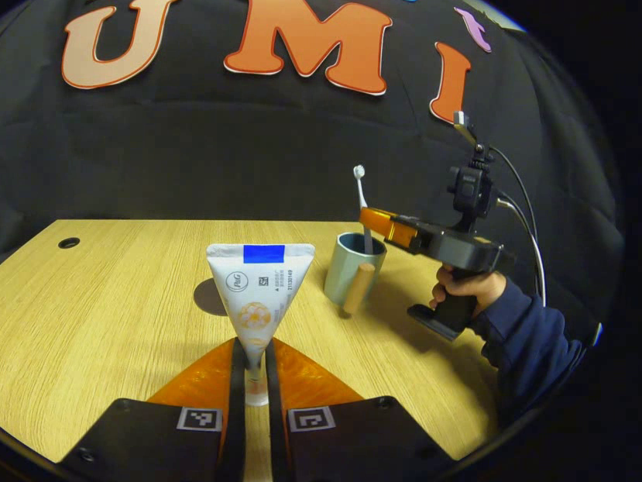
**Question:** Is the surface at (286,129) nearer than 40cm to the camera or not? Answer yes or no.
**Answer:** no

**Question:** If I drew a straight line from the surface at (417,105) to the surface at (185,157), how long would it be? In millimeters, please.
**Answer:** approx. 724mm

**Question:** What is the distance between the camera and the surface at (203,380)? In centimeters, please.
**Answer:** approx. 8.0cm

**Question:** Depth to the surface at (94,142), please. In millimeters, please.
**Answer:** approx. 391mm

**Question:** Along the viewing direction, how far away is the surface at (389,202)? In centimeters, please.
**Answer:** approx. 86.3cm

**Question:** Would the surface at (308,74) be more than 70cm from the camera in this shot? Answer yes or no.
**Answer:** no

